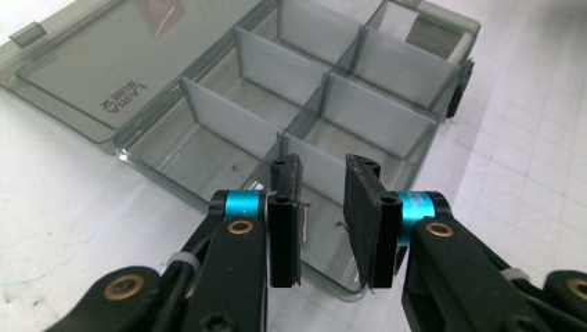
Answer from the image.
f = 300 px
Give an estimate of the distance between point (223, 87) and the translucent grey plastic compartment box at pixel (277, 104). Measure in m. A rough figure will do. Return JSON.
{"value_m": 0.04}

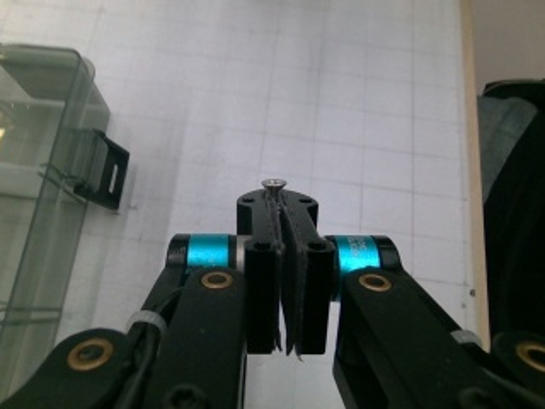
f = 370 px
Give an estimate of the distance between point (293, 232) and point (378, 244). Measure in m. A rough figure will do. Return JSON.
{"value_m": 0.02}

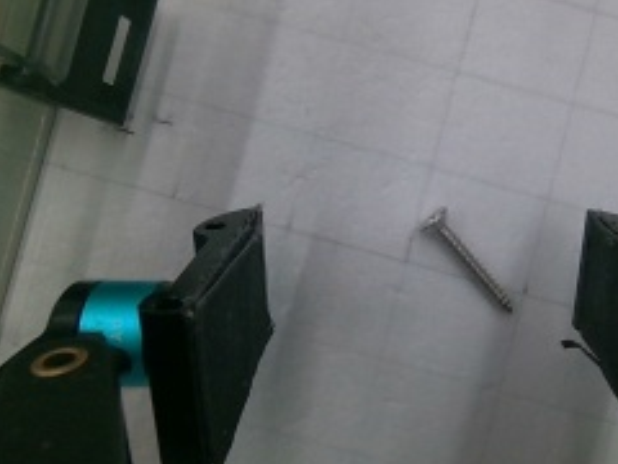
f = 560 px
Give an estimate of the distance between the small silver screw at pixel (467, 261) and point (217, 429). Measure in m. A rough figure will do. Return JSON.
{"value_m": 0.06}

